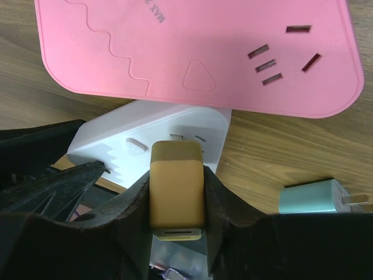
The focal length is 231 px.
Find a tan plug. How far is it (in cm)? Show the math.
Pixel: (176, 186)
Endpoints: (177, 140), (177, 240)
Size in pixels = 240 - 140 = 100 px
Real size ~ 5.1 cm
Depth = focal length * real size / size in pixels = 231 * 5.1 / 100 = 11.8 cm
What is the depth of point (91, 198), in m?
0.374
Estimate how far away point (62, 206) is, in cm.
17.7
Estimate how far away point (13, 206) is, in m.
0.145
